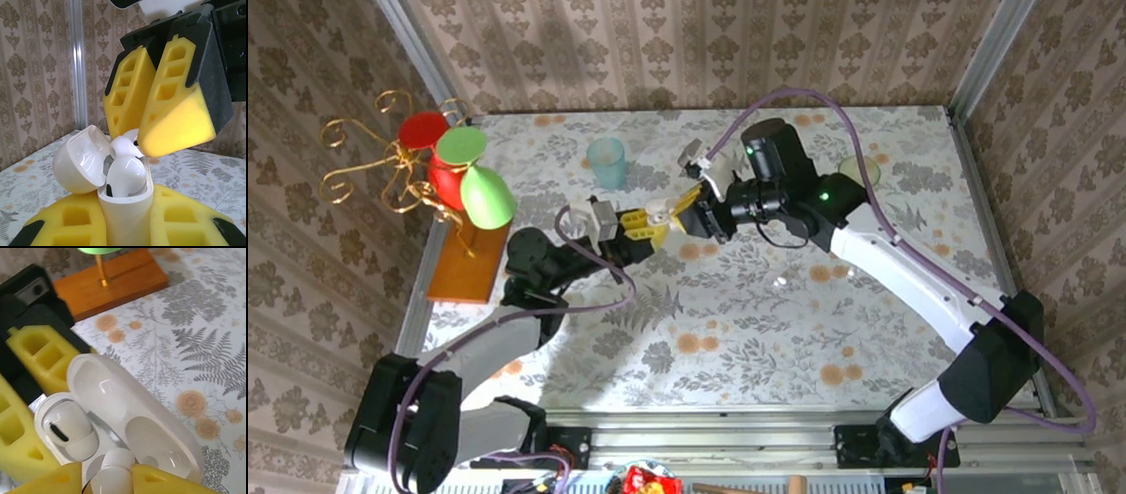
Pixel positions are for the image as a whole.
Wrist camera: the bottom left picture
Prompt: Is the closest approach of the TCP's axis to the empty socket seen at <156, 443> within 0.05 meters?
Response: Yes.

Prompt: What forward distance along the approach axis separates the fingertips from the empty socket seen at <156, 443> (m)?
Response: 0.013

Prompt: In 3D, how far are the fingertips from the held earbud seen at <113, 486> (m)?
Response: 0.010

